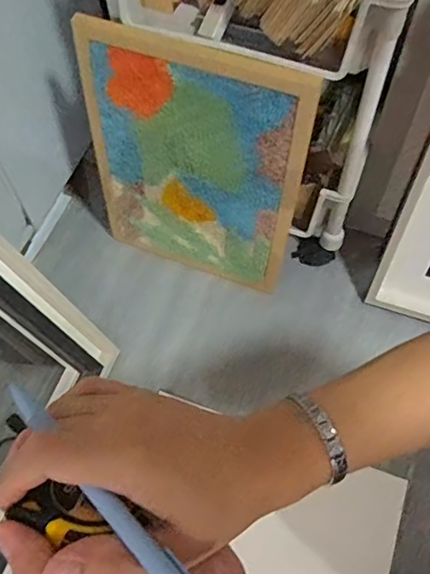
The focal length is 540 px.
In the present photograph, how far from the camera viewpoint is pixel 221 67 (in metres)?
0.556

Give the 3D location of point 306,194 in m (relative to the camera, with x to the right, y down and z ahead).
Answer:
(0.131, -0.132, 0.772)

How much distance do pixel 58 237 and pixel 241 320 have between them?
1.000 feet

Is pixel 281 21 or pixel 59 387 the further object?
pixel 59 387

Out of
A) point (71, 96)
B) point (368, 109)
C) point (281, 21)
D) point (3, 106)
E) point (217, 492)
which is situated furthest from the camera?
point (71, 96)

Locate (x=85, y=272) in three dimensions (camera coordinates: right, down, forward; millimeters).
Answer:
(-191, -21, 790)

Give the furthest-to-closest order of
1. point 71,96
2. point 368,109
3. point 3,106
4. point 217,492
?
point 71,96 > point 3,106 > point 368,109 > point 217,492

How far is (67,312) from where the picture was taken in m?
0.692

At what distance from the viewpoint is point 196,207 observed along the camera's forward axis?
0.740 m

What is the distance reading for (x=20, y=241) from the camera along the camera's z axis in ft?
2.708

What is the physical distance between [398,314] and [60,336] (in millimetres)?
492

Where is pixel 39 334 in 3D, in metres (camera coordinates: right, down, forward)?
(-0.217, 0.059, 0.656)

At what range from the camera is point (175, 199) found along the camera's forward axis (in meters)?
0.741

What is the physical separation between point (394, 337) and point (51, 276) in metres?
0.513

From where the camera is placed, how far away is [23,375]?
87.6cm

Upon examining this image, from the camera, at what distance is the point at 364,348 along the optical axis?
79.4 cm

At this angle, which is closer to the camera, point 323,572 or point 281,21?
point 281,21

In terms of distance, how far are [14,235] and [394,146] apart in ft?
1.879

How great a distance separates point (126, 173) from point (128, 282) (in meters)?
0.159

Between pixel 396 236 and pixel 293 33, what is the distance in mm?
345

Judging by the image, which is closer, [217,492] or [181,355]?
[217,492]

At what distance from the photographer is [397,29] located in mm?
506

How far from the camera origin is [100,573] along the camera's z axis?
0.233m
